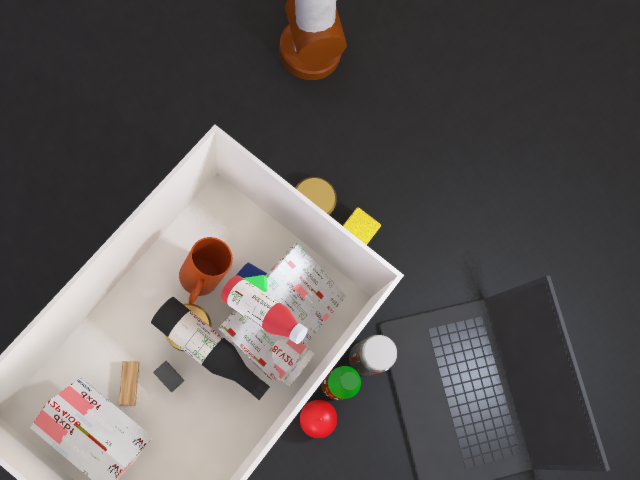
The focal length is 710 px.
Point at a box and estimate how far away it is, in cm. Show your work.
Location: (91, 431)
Edge pixels: (51, 399), (130, 465)
Size in pixels = sqrt((130 - 51)^2 + (465 - 399)^2) = 103 px
Physical size: about 16.7 cm
Depth = focal length * physical size / size in pixels = 710 * 16.7 / 103 = 115.1 cm
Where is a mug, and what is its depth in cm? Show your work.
Location: (207, 262)
Edge pixels: (186, 290), (222, 242)
Size in pixels = sqrt((222 - 186)^2 + (290 - 242)^2) = 60 px
Physical size: about 11.3 cm
Depth = focal length * physical size / size in pixels = 710 * 11.3 / 60 = 133.7 cm
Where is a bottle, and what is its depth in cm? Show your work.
Location: (262, 309)
Edge pixels: (226, 285), (303, 337)
Size in pixels = sqrt((303 - 226)^2 + (337 - 285)^2) = 93 px
Physical size: about 15.6 cm
Depth = focal length * physical size / size in pixels = 710 * 15.6 / 93 = 119.1 cm
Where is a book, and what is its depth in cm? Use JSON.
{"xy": [295, 292], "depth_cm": 126.5}
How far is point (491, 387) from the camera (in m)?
1.35
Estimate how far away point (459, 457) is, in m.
1.31
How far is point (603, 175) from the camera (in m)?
1.50
